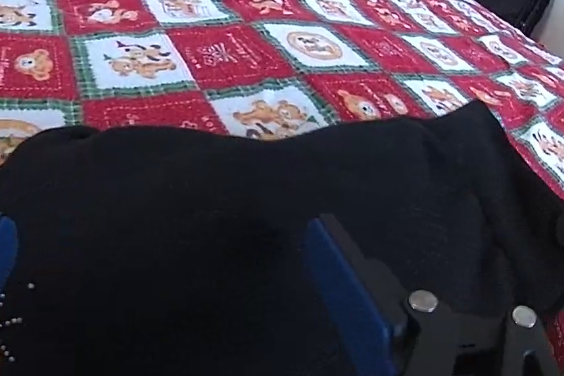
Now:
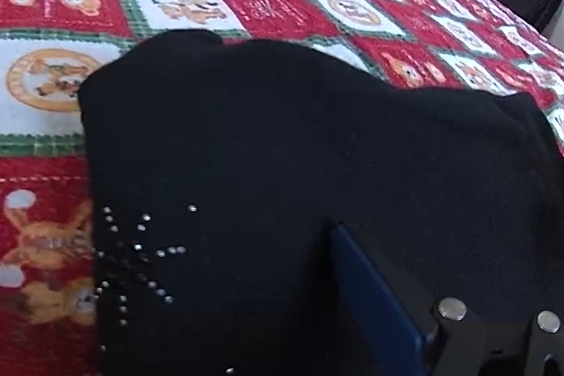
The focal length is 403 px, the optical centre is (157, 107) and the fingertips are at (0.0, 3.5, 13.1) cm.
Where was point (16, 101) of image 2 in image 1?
out of view
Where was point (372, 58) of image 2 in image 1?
[325, 98]
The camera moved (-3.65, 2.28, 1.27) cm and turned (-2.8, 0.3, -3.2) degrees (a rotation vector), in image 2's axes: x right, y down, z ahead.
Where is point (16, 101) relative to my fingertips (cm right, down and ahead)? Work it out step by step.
Same point in image 1: out of view, so can't triangulate
Depth by eye ≈ 17.5 cm
Right of the camera ≈ -6.4 cm
Down from the camera ≈ -0.3 cm
From the fingertips = (right, down, depth) − fingertips = (-6.4, -0.3, 17.5) − (0.0, 3.5, 13.1) = (-6.4, -3.8, 4.4) cm
Is that point where the fingertips would close? no
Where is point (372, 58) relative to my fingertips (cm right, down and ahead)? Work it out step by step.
Same point in image 1: (325, 98)
Lens distortion: too large to triangulate
Depth by eye ≈ 26.7 cm
Right of the camera ≈ 15.9 cm
Down from the camera ≈ -3.6 cm
From the fingertips = (right, down, depth) − fingertips = (15.9, -3.6, 26.7) − (0.0, 3.5, 13.1) = (15.9, -7.1, 13.6) cm
Is that point where the fingertips would close? no
